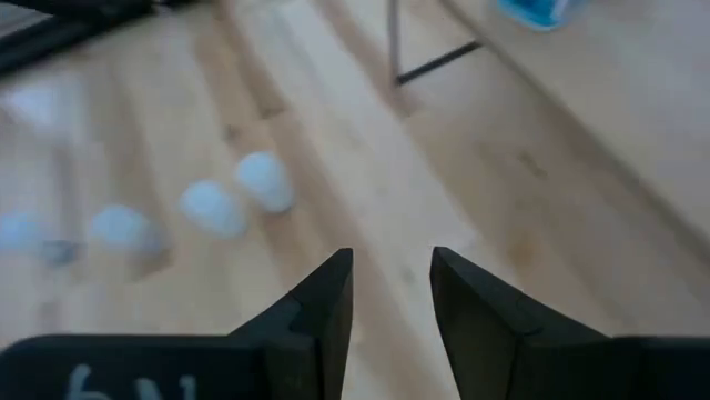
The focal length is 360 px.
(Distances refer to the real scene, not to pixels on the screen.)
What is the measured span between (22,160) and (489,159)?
21.54 inches

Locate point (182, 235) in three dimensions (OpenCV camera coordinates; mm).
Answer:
(-177, 32, 358)

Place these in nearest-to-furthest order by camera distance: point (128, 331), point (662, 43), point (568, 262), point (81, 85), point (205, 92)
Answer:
1. point (662, 43)
2. point (568, 262)
3. point (128, 331)
4. point (205, 92)
5. point (81, 85)

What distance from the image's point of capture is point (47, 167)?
0.43m

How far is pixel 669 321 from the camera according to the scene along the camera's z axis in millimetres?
266

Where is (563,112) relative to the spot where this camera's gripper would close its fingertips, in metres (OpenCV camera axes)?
(0.100, -0.067, 0.085)

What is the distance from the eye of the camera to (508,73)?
0.39 metres

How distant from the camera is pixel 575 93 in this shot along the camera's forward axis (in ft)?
0.63

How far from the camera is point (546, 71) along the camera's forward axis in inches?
7.95

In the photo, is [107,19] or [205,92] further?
[107,19]

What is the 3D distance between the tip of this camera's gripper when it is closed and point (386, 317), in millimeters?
201

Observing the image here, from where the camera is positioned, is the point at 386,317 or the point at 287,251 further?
the point at 287,251

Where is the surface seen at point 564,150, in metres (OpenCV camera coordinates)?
(0.195, -0.050, 0.341)

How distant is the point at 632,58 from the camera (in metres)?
0.20

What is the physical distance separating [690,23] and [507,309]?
0.24 metres

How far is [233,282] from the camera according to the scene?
328 mm

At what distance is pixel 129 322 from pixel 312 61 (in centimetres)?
34.2

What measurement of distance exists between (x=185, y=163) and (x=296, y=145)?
0.418 ft

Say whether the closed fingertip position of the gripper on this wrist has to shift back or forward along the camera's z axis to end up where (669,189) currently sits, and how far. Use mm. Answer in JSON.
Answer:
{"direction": "forward", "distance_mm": 53}

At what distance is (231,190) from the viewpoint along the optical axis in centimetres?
37.4

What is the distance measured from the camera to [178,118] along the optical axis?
43.3 centimetres

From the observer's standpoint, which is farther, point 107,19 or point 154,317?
point 107,19

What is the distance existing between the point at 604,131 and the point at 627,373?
0.587ft

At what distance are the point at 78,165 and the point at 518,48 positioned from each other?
47.7cm

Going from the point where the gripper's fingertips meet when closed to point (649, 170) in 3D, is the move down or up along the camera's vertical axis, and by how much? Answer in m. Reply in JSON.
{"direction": "up", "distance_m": 0.034}

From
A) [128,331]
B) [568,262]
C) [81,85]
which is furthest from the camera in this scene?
[81,85]

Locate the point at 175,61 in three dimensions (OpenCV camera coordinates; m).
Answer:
(-0.247, -0.190, 0.481)
